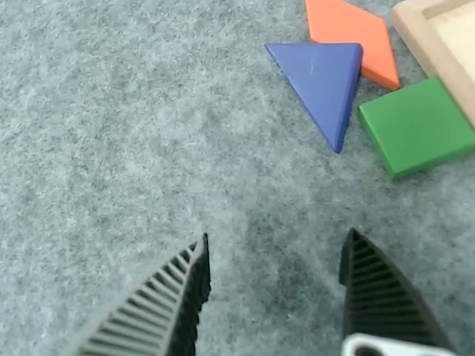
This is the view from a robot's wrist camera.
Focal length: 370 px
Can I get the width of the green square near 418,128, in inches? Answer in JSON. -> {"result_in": 1.5}
